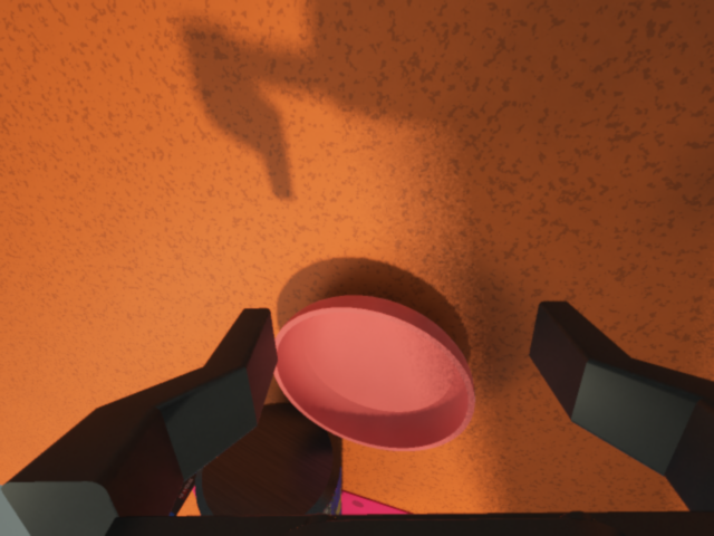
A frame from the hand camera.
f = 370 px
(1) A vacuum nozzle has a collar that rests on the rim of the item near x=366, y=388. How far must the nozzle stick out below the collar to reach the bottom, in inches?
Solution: 0.6
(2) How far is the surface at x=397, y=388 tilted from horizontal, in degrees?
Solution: 0
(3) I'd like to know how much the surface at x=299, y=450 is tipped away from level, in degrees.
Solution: 90
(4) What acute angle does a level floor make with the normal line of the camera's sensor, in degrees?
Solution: 52
